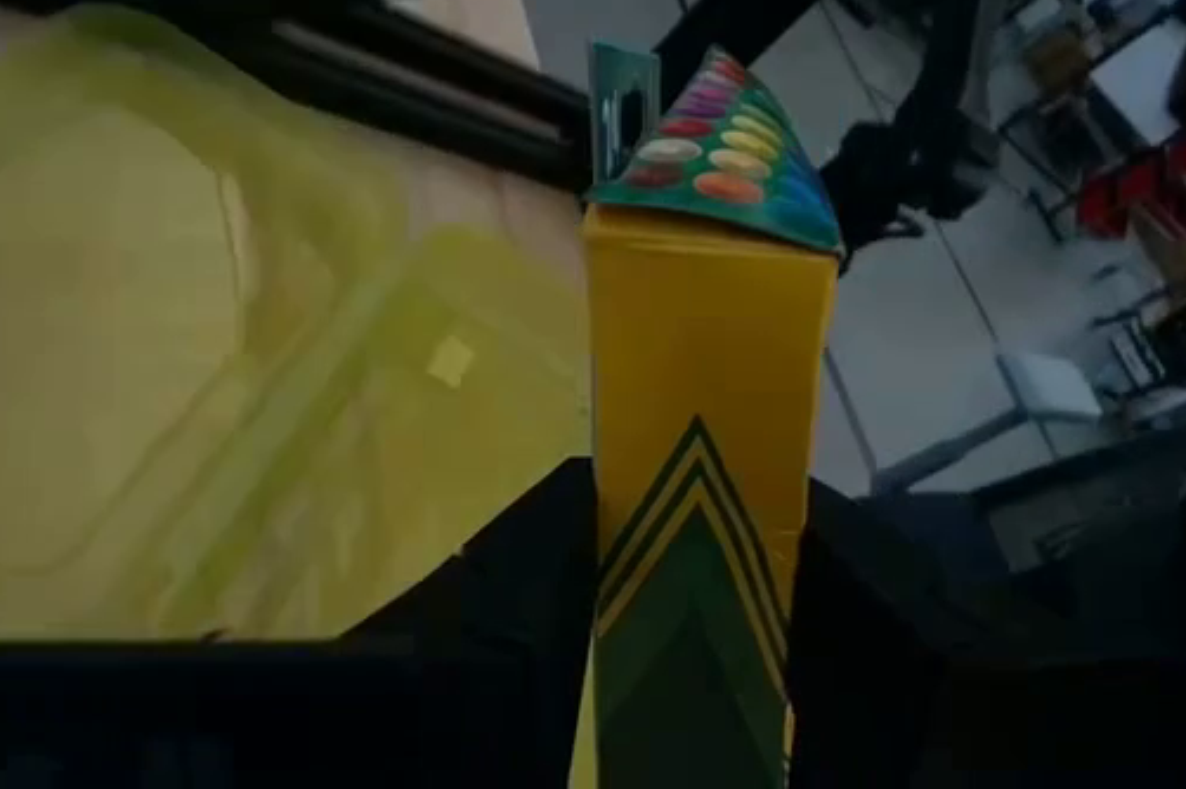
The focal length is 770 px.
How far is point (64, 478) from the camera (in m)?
0.215
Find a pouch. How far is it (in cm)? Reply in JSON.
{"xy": [138, 343], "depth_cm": 24.6}
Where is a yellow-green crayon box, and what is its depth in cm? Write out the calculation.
Pixel: (709, 412)
Edge pixels: (594, 422), (813, 422)
Apparent size = 813 - 594 = 219 px
Actual size ≈ 2.2 cm
Depth = focal length · actual size / apparent size = 770 · 2.2 / 219 = 7.7 cm
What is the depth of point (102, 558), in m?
0.210
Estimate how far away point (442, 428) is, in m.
0.310
